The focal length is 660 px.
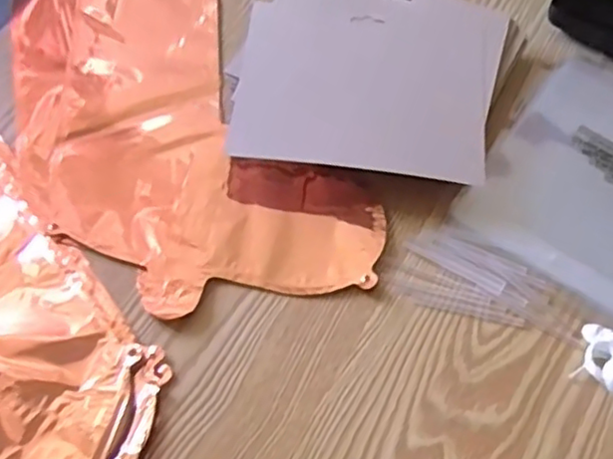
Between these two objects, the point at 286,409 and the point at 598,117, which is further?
the point at 598,117

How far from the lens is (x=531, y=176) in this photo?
1.725 ft

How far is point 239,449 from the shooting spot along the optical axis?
1.331 feet

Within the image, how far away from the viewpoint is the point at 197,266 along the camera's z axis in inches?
18.48

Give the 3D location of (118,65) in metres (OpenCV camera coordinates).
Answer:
(-0.162, -0.136, 0.578)

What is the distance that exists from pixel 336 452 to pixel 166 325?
0.145 meters

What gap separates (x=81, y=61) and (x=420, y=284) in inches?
13.56

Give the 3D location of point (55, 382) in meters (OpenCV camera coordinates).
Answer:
(-0.165, 0.101, 0.411)

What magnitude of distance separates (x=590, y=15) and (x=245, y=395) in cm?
45.9

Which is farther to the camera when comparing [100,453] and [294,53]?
[294,53]

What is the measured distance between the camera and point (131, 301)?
455mm

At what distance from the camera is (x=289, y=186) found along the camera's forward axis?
1.758 ft

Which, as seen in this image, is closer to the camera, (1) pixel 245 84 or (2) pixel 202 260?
(2) pixel 202 260

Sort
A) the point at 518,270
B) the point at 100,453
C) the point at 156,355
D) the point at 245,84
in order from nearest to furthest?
the point at 100,453 → the point at 156,355 → the point at 518,270 → the point at 245,84

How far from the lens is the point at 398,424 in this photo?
42.1cm

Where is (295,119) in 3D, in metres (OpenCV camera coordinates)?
(-0.010, -0.083, 0.536)

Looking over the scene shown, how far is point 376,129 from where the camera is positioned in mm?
545

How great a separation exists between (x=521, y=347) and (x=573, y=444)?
0.237 feet

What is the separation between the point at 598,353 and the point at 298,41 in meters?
0.334

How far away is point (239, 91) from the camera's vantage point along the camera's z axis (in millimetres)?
531

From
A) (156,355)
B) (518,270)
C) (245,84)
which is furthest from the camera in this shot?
(245,84)

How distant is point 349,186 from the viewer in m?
0.524

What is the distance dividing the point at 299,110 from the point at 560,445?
31.5 cm
